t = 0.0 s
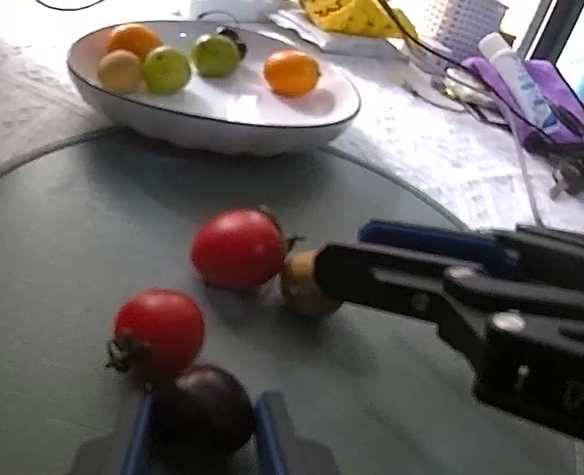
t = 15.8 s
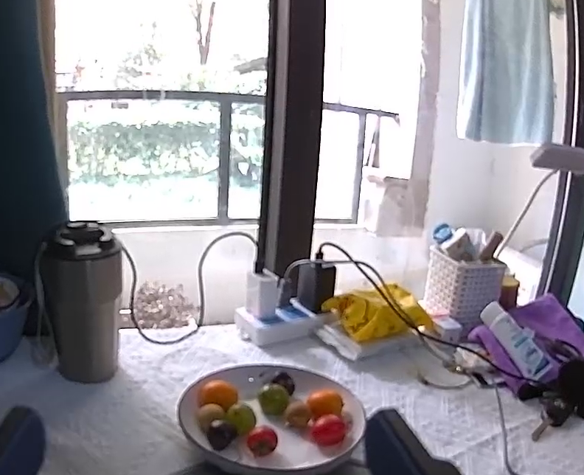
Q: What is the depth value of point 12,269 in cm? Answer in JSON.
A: {"answer_cm": 49.7}
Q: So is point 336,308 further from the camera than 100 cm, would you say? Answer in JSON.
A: {"answer": false}
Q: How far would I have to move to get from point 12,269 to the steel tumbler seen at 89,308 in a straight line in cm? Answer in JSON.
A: {"answer_cm": 17.1}
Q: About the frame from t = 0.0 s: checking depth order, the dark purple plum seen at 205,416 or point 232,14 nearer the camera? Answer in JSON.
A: {"answer": "dark purple plum seen at 205,416"}
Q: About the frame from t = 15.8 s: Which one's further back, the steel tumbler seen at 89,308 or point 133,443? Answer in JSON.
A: {"answer": "steel tumbler seen at 89,308"}
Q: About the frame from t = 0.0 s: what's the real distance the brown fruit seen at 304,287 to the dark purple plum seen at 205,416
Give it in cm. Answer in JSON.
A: {"answer_cm": 6.5}
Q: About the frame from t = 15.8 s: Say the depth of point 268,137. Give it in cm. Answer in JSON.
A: {"answer_cm": 69.8}
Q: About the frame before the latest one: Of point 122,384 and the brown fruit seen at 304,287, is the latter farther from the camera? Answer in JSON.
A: {"answer": true}
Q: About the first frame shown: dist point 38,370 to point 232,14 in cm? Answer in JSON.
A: {"answer_cm": 40.6}
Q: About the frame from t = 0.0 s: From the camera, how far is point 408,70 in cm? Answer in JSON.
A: {"answer_cm": 45.9}
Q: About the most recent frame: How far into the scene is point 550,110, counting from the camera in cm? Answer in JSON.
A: {"answer_cm": 147.9}
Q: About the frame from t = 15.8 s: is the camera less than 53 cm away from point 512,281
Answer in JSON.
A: {"answer": false}
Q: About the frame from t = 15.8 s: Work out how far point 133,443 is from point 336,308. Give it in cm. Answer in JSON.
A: {"answer_cm": 33.5}
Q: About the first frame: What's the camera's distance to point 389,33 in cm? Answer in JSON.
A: {"answer_cm": 45.2}
